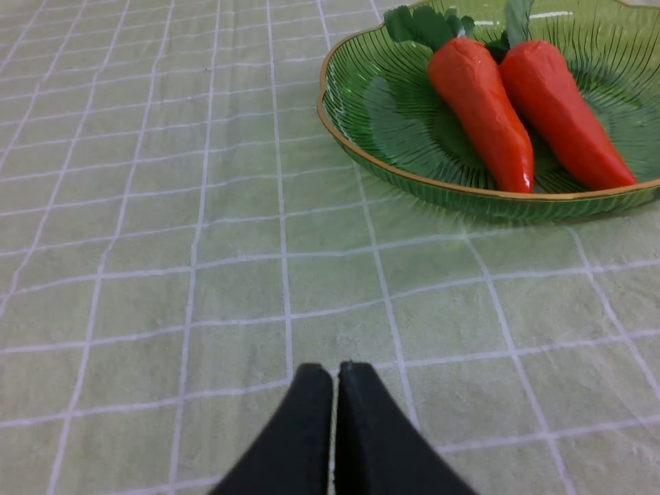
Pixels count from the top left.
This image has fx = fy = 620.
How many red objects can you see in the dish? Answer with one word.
Two
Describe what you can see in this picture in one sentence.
Two red, carrot-like vegetables with green tops lie in a green dish on a pale green surface with a grid of light lines, and the dark gripper is at the bottom of the view.
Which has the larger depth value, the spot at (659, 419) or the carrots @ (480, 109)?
carrots @ (480, 109)
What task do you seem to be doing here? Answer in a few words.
Moving vegetables to or from a dish
